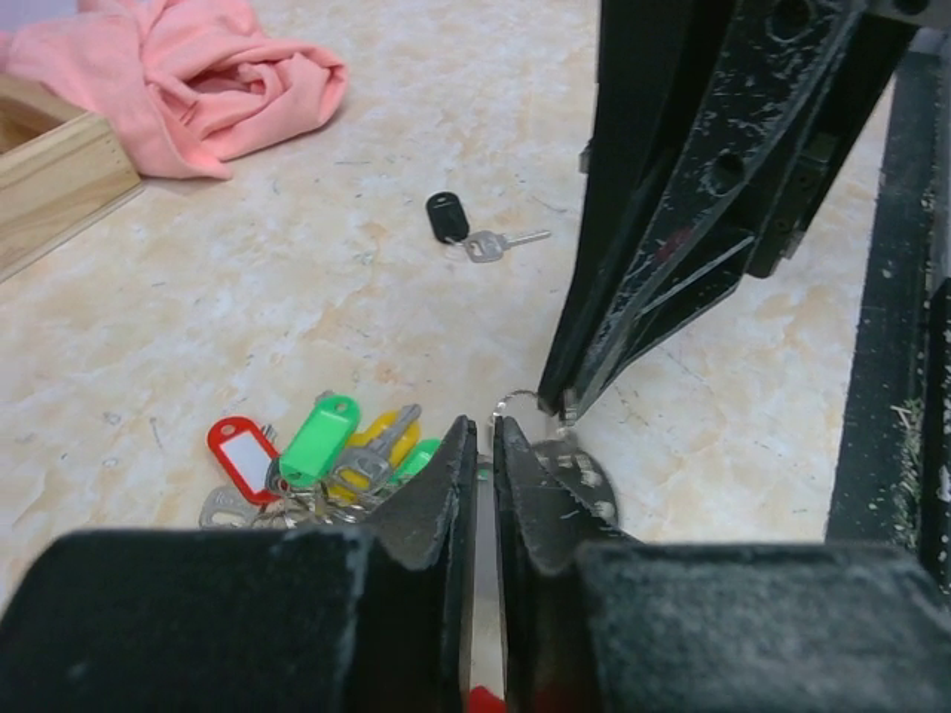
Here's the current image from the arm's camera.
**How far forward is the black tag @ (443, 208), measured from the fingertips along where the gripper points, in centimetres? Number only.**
22.4

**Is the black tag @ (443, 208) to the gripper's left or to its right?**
left

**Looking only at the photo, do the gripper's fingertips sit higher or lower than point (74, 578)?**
higher

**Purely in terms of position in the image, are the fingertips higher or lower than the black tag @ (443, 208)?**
lower

